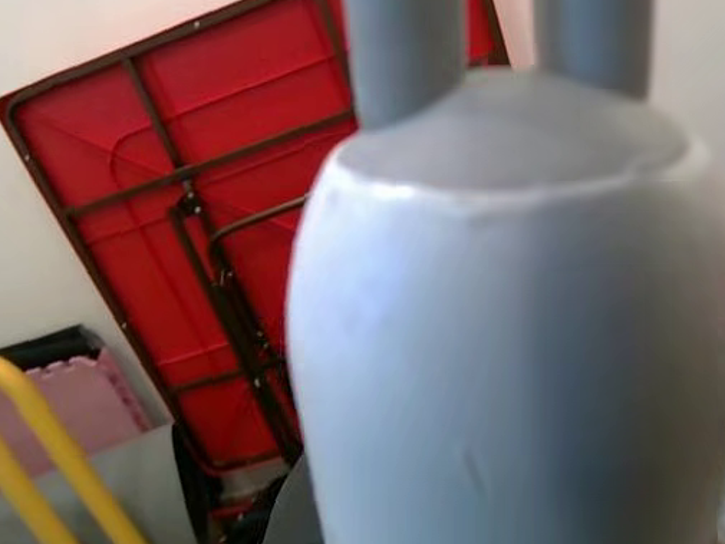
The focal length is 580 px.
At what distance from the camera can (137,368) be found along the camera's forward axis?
3.844 ft

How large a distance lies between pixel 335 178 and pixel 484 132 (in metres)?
0.02

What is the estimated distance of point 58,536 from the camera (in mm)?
942

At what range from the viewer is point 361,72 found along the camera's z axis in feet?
0.22

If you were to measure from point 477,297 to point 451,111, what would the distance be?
0.03 m

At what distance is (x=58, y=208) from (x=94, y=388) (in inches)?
13.52

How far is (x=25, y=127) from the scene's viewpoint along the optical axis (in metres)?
0.96

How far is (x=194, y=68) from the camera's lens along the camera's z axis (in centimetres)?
90.6

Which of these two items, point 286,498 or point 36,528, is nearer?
point 286,498

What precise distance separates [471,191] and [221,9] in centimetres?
93.9

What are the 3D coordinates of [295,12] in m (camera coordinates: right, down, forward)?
(-0.100, -0.392, 0.863)

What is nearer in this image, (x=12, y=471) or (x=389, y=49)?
(x=389, y=49)

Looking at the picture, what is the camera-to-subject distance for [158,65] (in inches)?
35.81

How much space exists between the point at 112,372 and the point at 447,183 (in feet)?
3.95

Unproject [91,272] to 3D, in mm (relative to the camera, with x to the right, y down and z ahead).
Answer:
(-470, -2, 1043)

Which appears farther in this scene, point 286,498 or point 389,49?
point 286,498

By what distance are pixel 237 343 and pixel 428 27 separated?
3.276 ft

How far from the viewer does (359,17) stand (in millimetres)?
65

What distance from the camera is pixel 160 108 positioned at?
0.93m

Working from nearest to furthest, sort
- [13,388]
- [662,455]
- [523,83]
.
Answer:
1. [662,455]
2. [523,83]
3. [13,388]

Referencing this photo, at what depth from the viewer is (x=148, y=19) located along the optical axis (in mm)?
915

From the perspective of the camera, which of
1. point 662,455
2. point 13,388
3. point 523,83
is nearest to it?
point 662,455

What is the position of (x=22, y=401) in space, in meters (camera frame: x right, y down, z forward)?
(-0.497, 0.188, 0.894)
